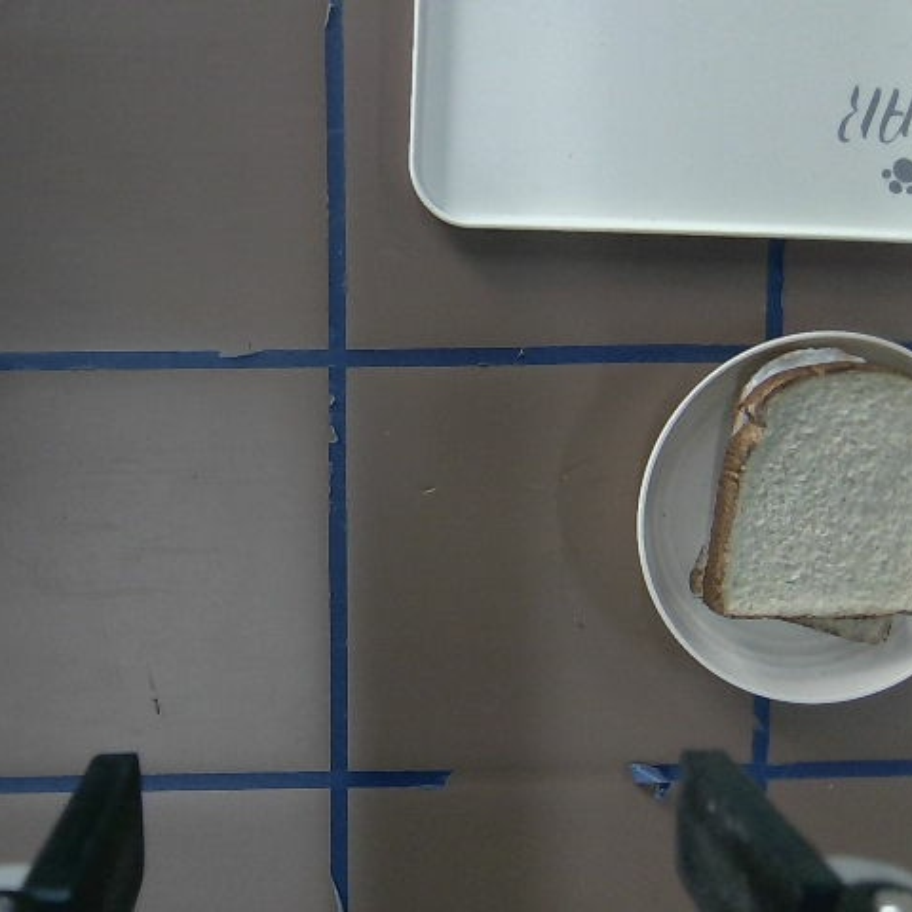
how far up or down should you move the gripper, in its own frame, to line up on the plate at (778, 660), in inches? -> Down: 3.5in
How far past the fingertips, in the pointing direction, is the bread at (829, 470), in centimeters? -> 28.9cm
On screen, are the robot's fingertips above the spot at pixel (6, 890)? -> Yes
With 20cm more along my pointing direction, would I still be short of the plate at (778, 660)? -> Yes
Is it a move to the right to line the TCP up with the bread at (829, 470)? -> Yes
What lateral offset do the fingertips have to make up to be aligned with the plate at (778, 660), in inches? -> Right: 9.1in
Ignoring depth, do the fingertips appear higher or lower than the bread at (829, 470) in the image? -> Lower
